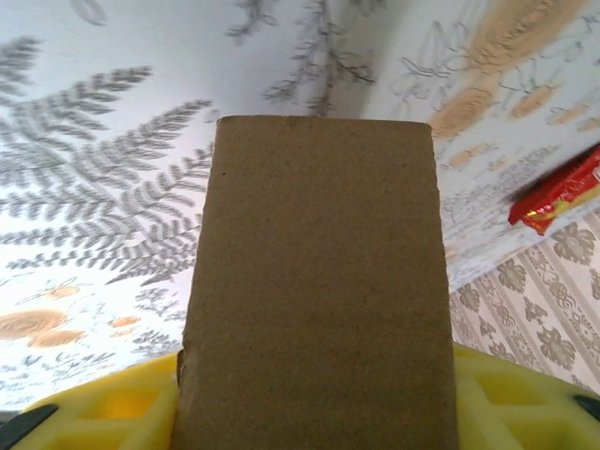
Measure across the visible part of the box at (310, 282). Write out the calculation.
Physical span ≈ 5.0 cm
Opposite edges: (192, 282), (447, 282)
Apparent span = 447 - 192 = 255 px
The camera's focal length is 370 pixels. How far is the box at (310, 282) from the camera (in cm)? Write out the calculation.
Distance from the camera = focal length * physical span / apparent span = 370 * 5.0 / 255 = 7.3 cm
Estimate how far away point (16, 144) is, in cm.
8.9
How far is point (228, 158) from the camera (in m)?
0.078
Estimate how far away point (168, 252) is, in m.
0.167
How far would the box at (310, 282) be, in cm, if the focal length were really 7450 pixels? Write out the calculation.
Distance from the camera = focal length * physical span / apparent span = 7450 * 5.0 / 255 = 146.1 cm
